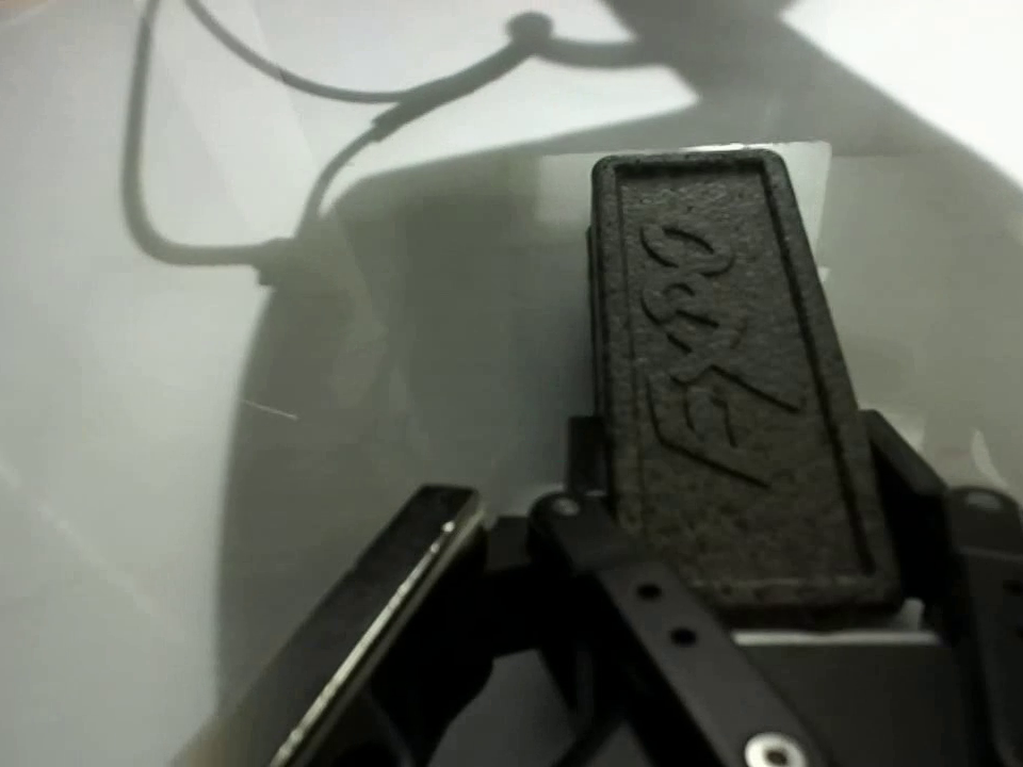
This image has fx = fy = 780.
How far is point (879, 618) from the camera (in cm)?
12.9
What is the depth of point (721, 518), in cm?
13.6
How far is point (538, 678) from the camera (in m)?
0.17
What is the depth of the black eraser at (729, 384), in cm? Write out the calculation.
Physical span ≈ 4.9 cm
Endpoints: (602, 415), (842, 357)
Apparent span = √((842 − 602)² + (415 − 357)²) = 247 px
Depth = focal length × physical span / apparent span = 780 × 4.9 / 247 = 15.5 cm
